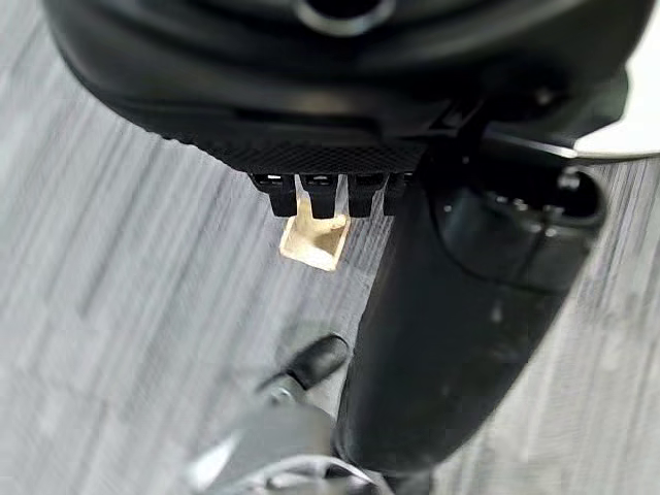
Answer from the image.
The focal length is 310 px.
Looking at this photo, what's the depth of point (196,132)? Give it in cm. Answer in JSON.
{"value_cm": 5.9}
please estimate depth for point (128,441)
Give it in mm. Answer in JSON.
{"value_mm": 548}
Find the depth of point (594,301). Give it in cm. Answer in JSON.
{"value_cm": 62.8}
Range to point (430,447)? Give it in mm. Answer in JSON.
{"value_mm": 66}
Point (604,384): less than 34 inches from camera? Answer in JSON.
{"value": true}
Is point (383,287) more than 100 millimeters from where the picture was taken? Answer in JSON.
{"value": false}
